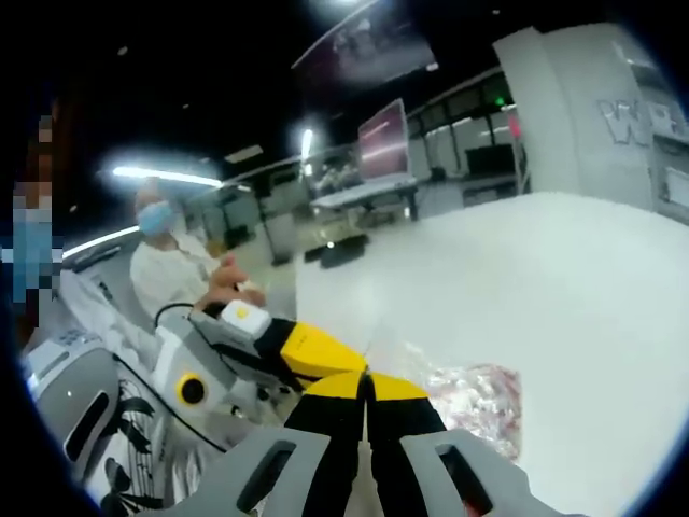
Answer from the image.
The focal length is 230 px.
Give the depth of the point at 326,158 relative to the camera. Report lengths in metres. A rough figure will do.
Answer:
4.19 metres
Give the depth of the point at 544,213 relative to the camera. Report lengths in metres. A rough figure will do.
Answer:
0.49 metres
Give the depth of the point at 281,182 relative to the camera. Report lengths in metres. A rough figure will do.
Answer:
3.95 metres
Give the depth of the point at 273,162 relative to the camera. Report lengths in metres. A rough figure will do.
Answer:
3.96 metres
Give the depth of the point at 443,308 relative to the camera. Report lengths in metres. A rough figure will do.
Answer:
0.25 metres
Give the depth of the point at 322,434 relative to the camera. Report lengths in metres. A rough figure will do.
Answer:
0.05 metres
